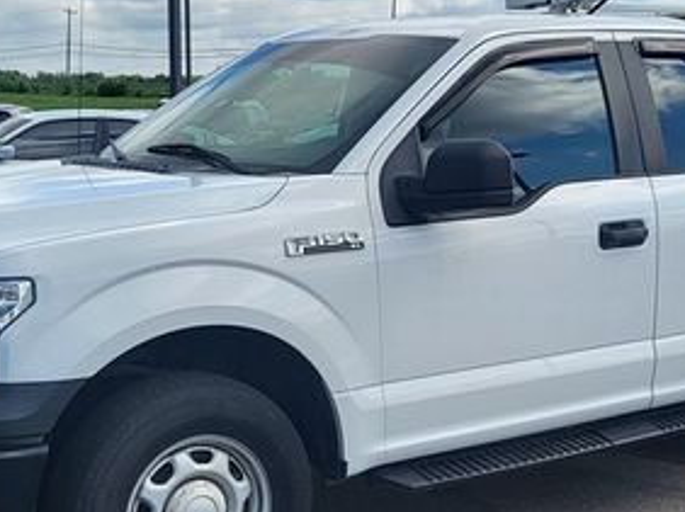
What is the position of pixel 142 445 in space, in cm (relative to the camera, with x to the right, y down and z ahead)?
(-59, 56, 407)

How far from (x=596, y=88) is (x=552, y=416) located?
4.26 ft

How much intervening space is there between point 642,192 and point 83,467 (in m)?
2.43

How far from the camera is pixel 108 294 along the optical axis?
4.06 m

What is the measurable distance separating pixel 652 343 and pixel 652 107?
0.94 metres

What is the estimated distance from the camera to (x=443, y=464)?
479cm

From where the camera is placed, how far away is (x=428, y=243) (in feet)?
15.3

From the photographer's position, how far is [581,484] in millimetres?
6020

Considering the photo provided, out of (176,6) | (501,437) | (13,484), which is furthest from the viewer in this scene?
(176,6)

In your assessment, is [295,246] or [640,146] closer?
[295,246]

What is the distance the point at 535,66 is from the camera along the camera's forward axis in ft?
17.0

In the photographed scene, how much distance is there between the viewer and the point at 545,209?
4953 mm

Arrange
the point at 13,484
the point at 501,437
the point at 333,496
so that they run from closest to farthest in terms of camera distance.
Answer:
the point at 13,484 < the point at 501,437 < the point at 333,496

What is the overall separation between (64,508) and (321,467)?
0.97 meters

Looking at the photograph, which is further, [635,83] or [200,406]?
[635,83]

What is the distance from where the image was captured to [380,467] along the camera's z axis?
4.70 m

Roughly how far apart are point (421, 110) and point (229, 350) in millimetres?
1067

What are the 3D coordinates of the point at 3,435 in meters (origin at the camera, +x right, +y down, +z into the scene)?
(-0.95, 0.51, 3.90)

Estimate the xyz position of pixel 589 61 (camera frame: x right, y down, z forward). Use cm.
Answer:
(96, -76, 536)

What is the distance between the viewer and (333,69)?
521 cm

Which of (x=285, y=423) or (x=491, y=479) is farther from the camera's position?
(x=491, y=479)

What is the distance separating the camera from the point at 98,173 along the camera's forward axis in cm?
493

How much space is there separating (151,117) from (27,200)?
1601 mm
